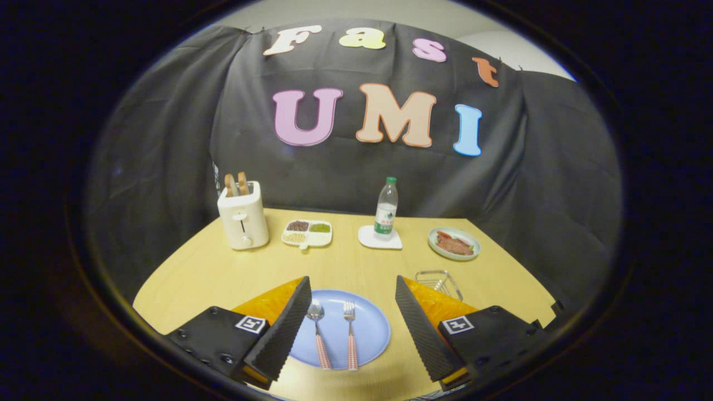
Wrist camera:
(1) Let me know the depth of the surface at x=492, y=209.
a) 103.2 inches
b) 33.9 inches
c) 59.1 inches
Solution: b
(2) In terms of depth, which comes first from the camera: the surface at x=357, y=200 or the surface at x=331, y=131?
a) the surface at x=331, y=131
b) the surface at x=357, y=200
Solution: a
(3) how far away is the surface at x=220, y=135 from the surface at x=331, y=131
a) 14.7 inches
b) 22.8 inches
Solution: b
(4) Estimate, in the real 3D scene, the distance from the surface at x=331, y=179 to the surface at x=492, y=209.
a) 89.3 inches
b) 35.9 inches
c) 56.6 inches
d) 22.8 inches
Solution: b
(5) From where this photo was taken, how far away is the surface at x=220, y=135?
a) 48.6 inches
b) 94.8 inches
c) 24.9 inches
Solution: c
